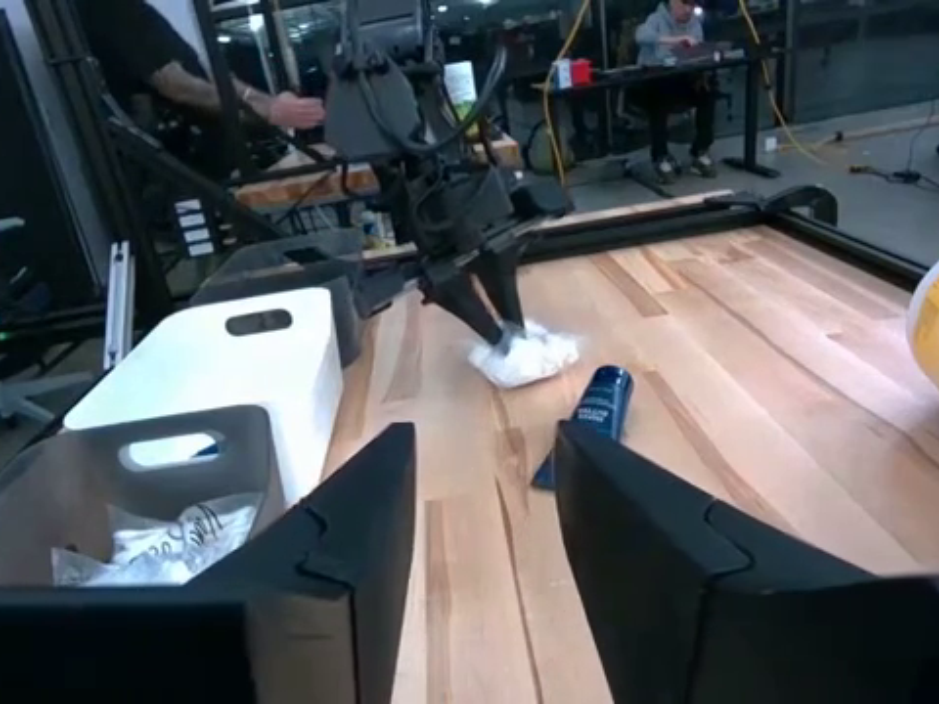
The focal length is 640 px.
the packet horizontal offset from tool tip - Right 5.3 centimetres
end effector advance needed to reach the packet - 36.5 centimetres
